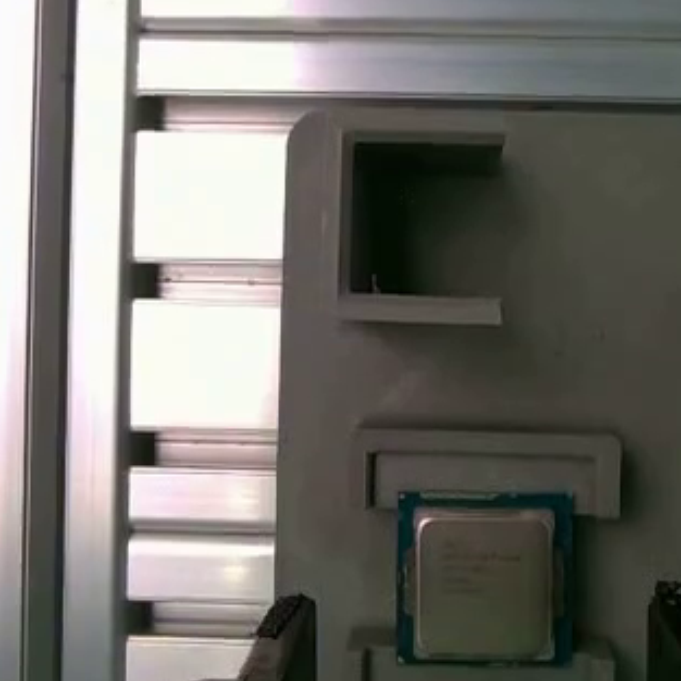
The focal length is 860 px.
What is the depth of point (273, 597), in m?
0.203
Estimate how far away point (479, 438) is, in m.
0.185
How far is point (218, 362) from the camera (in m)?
0.204
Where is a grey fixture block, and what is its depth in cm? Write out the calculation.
Position in the image: (397, 460)
Opposite edges: (355, 468), (619, 475)
Size in pixels = √((619 - 355)² + (475 - 468)²) = 264 px
Real size ≈ 5.6 cm
Distance = focal length × real size / size in pixels = 860 × 5.6 / 264 = 18.2 cm
